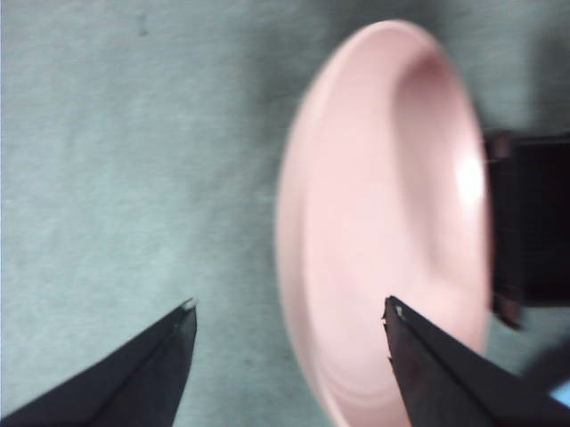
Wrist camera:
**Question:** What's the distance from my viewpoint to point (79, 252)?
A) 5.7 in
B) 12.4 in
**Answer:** B

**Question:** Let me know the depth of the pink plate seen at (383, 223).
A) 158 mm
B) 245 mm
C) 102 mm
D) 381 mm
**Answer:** B

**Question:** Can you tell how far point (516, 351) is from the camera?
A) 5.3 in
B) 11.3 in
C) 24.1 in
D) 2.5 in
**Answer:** B

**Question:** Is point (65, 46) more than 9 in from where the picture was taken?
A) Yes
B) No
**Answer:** A

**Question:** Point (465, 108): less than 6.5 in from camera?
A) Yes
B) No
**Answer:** B

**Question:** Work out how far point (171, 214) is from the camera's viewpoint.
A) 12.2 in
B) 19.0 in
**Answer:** A

